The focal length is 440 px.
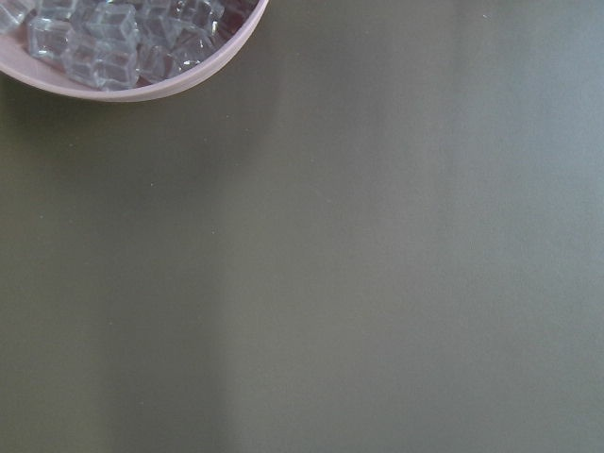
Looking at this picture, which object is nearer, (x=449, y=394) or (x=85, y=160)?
(x=85, y=160)

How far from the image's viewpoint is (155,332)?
13.23 inches

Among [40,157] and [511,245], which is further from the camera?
[511,245]

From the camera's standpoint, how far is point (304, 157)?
339 mm

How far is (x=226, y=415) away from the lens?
34.1cm

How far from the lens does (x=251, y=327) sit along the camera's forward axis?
13.40 inches

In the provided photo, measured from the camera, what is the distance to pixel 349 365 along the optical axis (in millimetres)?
346

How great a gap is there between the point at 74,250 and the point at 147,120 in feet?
0.37

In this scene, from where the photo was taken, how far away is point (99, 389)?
1.097ft

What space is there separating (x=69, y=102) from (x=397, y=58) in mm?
253

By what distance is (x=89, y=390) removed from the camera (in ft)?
1.10

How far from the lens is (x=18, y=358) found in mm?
330

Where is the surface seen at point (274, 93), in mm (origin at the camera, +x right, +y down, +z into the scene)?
(-22, -101, 336)

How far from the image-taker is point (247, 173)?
0.34 meters

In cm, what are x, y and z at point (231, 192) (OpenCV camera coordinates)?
(-5.5, -2.6, 33.7)

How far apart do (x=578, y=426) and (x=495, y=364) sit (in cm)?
8.9

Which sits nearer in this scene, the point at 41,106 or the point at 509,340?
the point at 41,106

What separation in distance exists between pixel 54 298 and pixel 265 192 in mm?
179

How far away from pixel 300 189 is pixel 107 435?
0.794 feet

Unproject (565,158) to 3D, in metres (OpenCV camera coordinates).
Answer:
(0.212, -0.054, 0.351)

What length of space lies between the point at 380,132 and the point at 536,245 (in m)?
0.16
